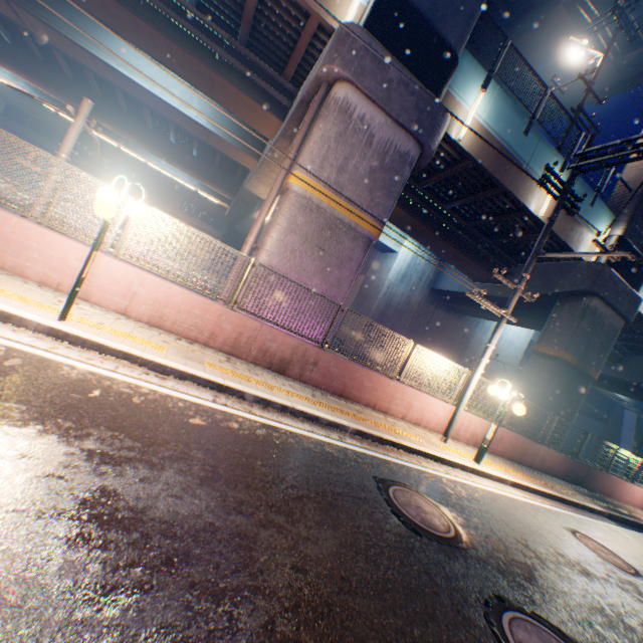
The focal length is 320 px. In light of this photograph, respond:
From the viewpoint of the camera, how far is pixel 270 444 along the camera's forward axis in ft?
15.2

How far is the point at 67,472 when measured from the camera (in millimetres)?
2537

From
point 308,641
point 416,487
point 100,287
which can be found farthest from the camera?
point 100,287

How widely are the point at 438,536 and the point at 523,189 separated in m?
13.3

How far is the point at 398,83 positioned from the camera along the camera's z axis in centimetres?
927

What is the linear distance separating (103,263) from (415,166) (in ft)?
31.6

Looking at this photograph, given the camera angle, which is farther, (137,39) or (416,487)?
(137,39)

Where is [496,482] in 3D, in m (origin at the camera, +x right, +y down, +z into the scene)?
(4.69, 4.31, 8.60)

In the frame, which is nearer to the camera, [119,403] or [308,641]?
[308,641]

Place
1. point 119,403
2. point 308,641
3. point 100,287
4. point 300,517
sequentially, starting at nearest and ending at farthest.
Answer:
point 308,641 < point 300,517 < point 119,403 < point 100,287

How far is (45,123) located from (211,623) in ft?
181

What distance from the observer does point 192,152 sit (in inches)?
1017

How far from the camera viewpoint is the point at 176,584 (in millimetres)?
2090

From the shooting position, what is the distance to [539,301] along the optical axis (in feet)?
54.0

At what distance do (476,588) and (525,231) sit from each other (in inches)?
618

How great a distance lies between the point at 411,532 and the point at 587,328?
50.1 ft

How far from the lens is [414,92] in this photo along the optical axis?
9500mm

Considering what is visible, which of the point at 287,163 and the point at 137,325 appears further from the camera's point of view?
the point at 287,163

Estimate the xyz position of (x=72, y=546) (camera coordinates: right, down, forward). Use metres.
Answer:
(-1.56, 1.41, 2.02)

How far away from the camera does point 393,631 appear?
2520mm

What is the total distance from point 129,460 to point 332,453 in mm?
3216

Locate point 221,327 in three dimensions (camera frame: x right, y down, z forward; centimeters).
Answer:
(-227, 13, 729)

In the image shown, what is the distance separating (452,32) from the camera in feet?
31.9
